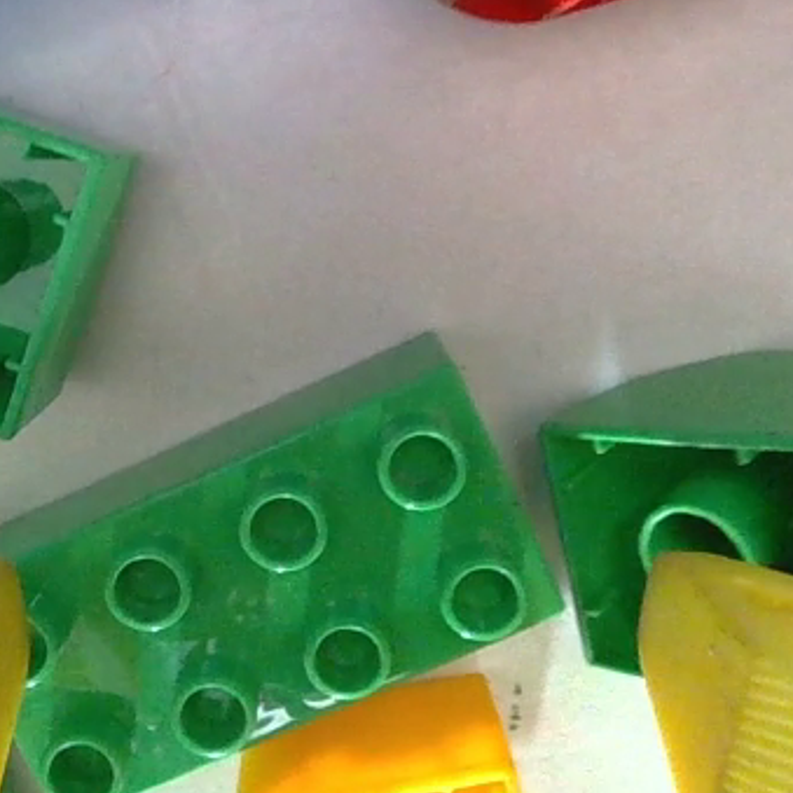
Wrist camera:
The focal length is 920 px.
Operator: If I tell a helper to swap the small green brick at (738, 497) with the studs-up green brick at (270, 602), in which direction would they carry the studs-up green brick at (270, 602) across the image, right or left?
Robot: right
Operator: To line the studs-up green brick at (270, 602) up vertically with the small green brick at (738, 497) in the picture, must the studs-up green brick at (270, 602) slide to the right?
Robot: yes
